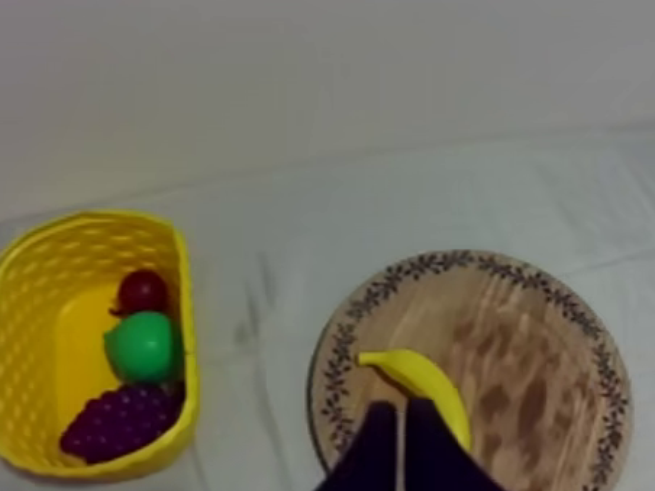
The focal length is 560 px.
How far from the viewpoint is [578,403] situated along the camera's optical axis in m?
0.491

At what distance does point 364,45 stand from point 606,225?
0.365 metres

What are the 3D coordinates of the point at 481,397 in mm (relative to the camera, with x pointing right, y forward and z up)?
(146, 510, -147)

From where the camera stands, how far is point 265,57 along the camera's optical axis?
0.549 m

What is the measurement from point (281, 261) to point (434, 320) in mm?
176

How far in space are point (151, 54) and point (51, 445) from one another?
1.262 ft

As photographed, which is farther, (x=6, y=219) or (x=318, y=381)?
(x=6, y=219)

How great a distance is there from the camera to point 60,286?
1.751ft

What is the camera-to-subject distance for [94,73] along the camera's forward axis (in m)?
0.506

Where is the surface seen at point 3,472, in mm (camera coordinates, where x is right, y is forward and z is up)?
(-331, 461, -223)

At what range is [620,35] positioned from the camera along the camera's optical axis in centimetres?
61.0

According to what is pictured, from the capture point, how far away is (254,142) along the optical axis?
0.640 meters

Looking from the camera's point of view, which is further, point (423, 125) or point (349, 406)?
point (423, 125)

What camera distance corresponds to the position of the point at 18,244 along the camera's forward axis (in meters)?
0.472

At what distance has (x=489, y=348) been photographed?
53.6cm

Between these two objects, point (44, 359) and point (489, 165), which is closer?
point (44, 359)

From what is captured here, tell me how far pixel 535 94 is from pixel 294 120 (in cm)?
31.6

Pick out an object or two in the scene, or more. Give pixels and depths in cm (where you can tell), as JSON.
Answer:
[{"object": "banana", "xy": [420, 393]}, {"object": "basket", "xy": [9, 333], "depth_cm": 45.3}, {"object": "green pear", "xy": [141, 346], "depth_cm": 48.5}, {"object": "small red fruit", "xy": [141, 290], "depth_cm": 52.9}, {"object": "board", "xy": [541, 393], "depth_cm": 50.4}]
